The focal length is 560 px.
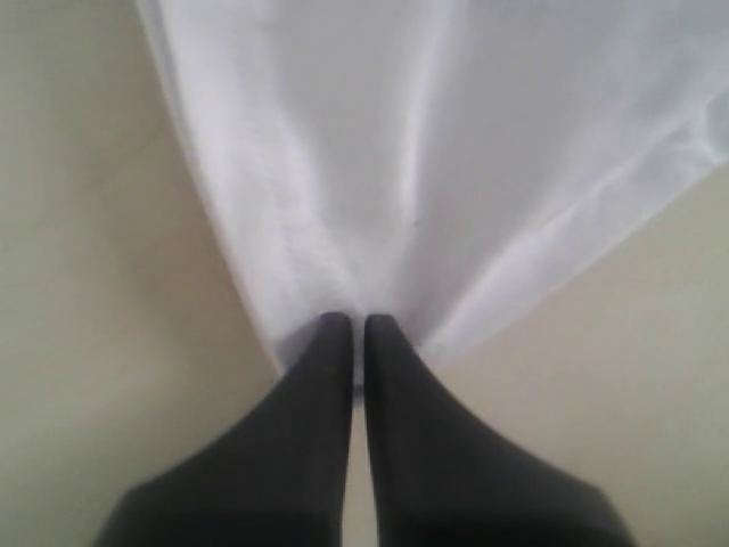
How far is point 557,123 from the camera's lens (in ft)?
0.443

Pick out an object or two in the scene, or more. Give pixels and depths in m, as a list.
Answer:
- white cloth (432, 172): 0.130 m

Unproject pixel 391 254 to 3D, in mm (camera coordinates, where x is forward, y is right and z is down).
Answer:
(131, 7, 1)

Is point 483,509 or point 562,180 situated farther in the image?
point 562,180

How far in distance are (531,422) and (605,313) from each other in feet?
0.118

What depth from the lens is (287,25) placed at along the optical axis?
0.111 meters

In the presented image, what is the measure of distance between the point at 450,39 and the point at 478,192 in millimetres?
35

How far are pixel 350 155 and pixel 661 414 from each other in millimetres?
125

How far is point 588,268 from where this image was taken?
0.148 m

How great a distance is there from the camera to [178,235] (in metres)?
0.116

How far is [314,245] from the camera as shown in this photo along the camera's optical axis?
126 millimetres

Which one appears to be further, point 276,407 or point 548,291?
point 548,291

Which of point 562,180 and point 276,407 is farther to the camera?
point 562,180

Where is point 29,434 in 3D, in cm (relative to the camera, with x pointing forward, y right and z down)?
(11.6, -6.8, 3.8)

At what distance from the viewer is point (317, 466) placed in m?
0.065

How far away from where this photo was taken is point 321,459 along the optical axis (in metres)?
0.068

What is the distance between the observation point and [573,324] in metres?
0.151

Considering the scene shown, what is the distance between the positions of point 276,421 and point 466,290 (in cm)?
7.2
